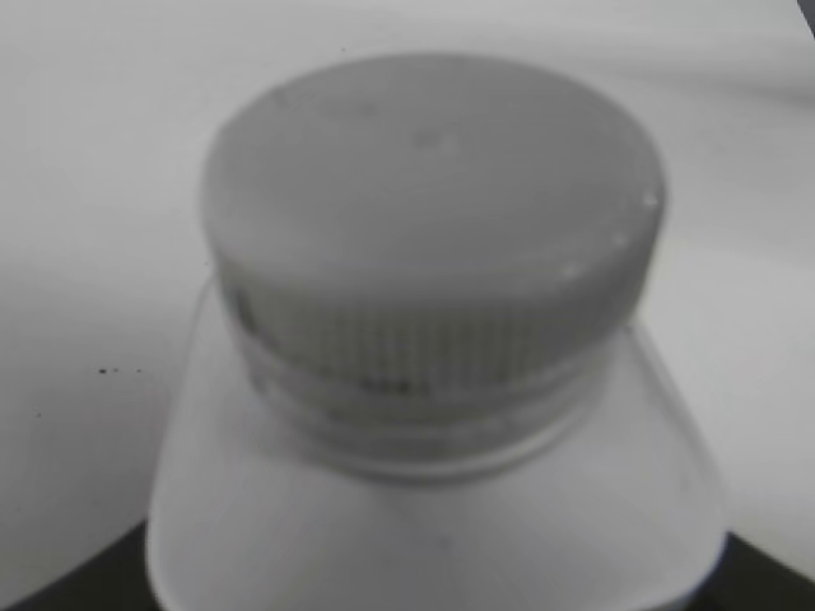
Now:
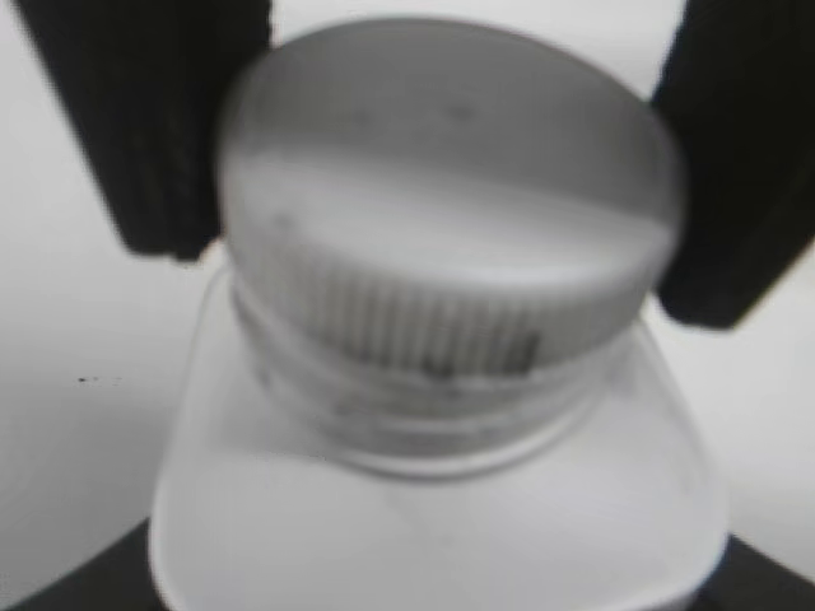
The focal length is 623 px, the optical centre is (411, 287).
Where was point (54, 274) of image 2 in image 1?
[73, 266]
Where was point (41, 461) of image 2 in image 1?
[58, 450]
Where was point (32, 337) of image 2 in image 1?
[51, 328]
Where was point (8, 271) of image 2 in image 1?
[27, 262]
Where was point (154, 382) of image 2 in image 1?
[170, 375]
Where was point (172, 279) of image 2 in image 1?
[189, 274]
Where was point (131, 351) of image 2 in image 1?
[148, 345]
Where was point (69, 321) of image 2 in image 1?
[87, 313]
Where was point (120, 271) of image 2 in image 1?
[138, 265]
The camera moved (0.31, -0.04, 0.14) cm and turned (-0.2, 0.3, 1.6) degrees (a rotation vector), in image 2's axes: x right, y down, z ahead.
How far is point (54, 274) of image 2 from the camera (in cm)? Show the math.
In image 1: (73, 266)
Lens distortion: small
With the camera's turn undone = (73, 266) rotated by (0.2, -0.3, -1.6) degrees = (68, 273)
Shift in x = 68 - 54 = 14 px
Pixels from centre = 68 - 411 = -343 px
Depth = (focal length * move right - pixels from centre * move ahead) / shift = (623 * 0.31 - (-343) * 0.14) / 14 = (193.13 - (-48.02)) / 14 = 241.15 / 14 = 17.2 cm
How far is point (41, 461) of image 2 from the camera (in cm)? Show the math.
In image 1: (58, 450)
Lens distortion: small
With the camera's turn undone = (58, 450) rotated by (0.2, -0.3, -1.6) degrees = (59, 458)
Shift in x = 59 - 41 = 18 px
Pixels from centre = 59 - 411 = -352 px
Depth = (focal length * move right - pixels from centre * move ahead) / shift = (623 * 0.31 - (-352) * 0.14) / 18 = (193.13 - (-49.28)) / 18 = 242.41 / 18 = 13.5 cm
